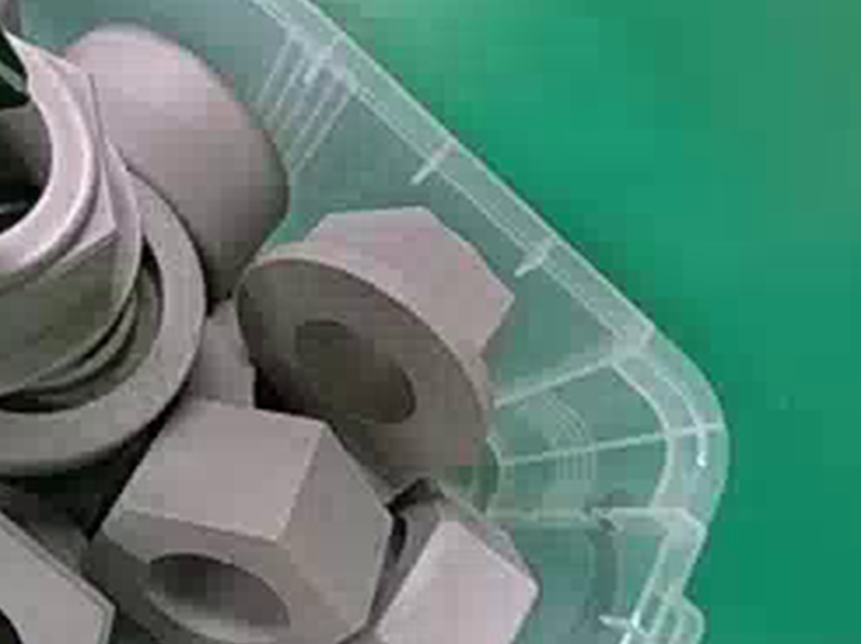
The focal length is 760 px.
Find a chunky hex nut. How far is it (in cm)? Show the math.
Pixel: (236, 551)
Edge pixels: (117, 506), (380, 567)
Size in the image = sqrt((380 - 117)**2 + (567 - 506)**2) = 270 px
Real size ~ 8.6 cm
Depth = focal length * real size / size in the image = 760 * 8.6 / 270 = 24.2 cm
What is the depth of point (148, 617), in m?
0.261
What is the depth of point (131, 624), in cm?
28.6
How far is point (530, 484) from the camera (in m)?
0.348
